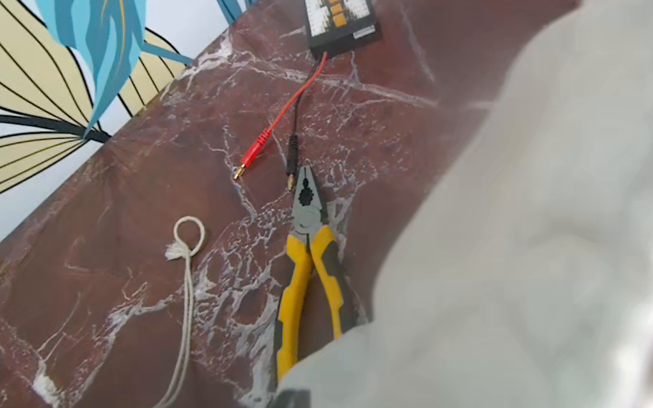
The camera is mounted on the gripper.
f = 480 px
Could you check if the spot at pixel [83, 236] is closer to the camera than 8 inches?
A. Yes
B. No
B. No
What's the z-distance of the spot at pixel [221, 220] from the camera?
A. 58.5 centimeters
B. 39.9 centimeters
B. 39.9 centimeters
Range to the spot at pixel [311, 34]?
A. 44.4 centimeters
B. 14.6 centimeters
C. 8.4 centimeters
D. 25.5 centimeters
A. 44.4 centimeters
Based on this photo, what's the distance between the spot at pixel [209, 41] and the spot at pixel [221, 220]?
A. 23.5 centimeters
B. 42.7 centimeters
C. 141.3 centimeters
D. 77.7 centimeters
A. 23.5 centimeters
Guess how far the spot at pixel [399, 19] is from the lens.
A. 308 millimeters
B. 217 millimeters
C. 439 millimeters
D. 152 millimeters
C. 439 millimeters
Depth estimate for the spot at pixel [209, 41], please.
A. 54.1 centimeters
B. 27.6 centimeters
A. 54.1 centimeters
